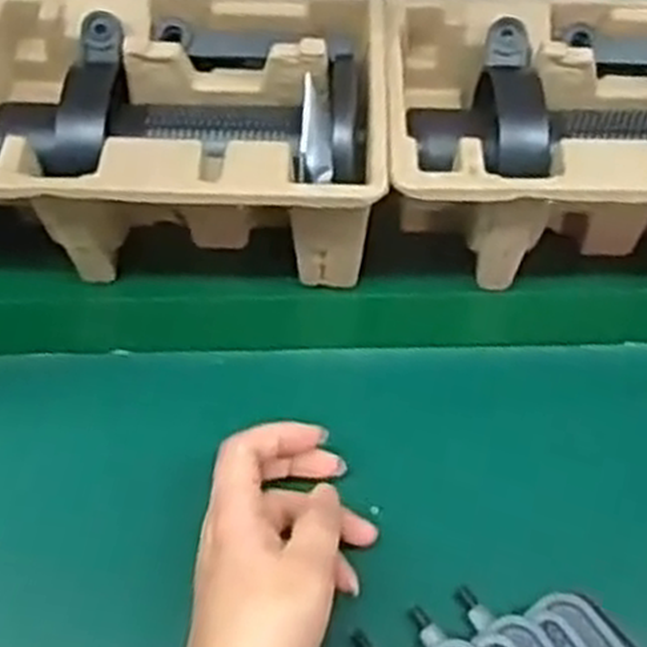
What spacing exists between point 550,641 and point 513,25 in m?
0.313

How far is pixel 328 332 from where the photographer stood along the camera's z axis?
1.988 feet

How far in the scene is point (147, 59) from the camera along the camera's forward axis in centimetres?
52.4

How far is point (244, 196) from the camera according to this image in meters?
0.473

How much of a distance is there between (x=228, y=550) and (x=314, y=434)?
0.081 metres

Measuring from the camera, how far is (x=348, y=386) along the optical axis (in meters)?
0.544

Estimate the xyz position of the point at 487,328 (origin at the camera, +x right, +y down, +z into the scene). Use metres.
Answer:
(0.100, 0.001, 0.607)

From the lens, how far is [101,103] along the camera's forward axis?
1.663 feet

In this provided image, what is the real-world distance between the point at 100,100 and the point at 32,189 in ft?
0.225

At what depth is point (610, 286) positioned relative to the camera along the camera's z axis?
590 mm

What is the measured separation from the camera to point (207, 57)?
543mm

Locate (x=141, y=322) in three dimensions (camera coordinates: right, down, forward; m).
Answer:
(-0.106, -0.002, 0.580)

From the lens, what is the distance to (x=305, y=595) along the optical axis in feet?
1.355

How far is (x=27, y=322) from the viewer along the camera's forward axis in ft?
1.849

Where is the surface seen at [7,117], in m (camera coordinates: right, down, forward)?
(-0.172, -0.112, 0.527)
